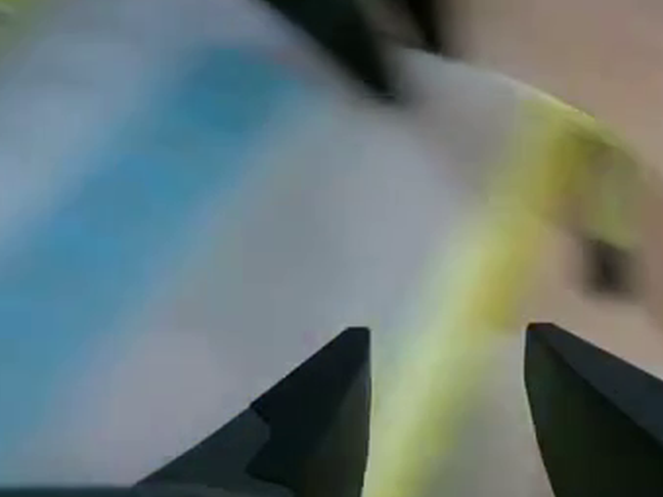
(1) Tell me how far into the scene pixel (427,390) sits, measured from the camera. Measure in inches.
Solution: Approximately 7.4 inches.
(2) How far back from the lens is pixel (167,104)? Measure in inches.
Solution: Approximately 9.9 inches.
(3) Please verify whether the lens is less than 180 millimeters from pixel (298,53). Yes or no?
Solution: No.
